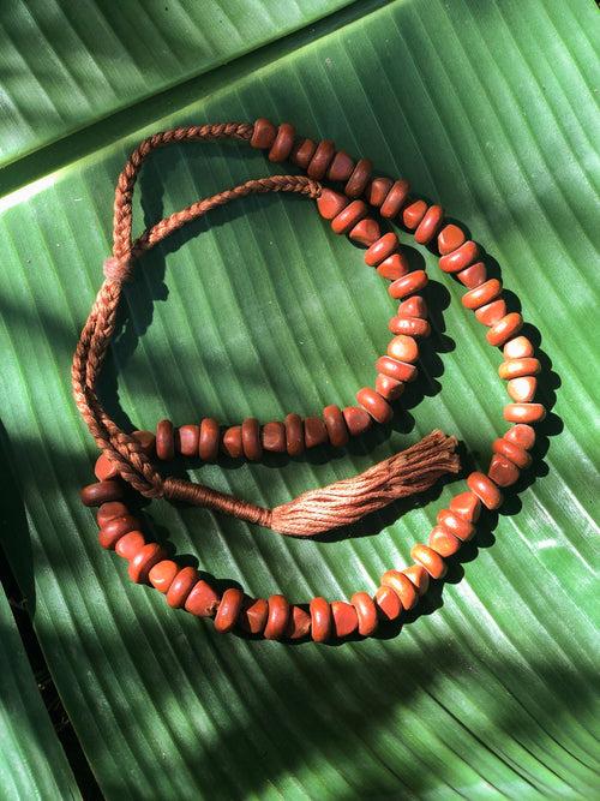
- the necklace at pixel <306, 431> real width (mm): 200
